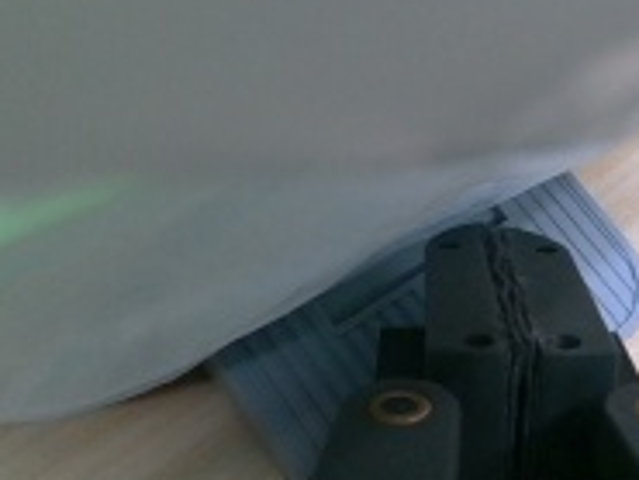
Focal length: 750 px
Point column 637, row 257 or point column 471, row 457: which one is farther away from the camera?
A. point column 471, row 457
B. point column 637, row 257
B.
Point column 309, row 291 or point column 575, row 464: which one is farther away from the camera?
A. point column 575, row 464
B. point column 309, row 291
B.
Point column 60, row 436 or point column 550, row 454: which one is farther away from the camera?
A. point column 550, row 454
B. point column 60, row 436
B.
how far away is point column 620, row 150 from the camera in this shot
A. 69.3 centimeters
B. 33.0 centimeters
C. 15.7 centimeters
C.
